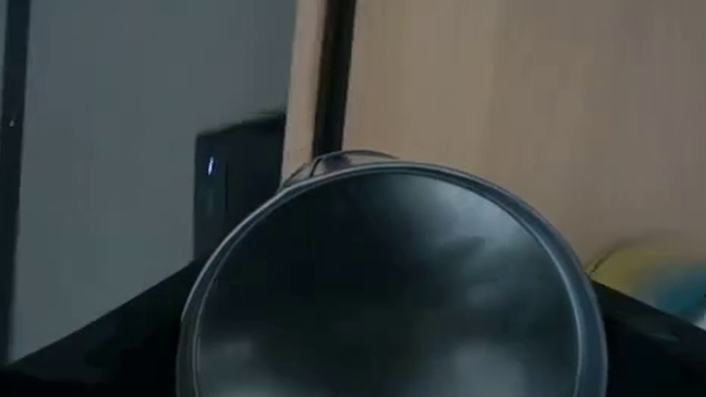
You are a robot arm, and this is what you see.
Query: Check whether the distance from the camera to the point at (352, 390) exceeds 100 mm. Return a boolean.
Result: false
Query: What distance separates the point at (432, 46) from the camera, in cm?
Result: 24.5 cm
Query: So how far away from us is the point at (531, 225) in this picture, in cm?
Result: 7.6 cm
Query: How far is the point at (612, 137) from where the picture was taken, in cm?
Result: 23.4 cm
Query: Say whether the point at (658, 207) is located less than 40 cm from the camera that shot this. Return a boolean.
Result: true
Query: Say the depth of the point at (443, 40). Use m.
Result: 0.244 m
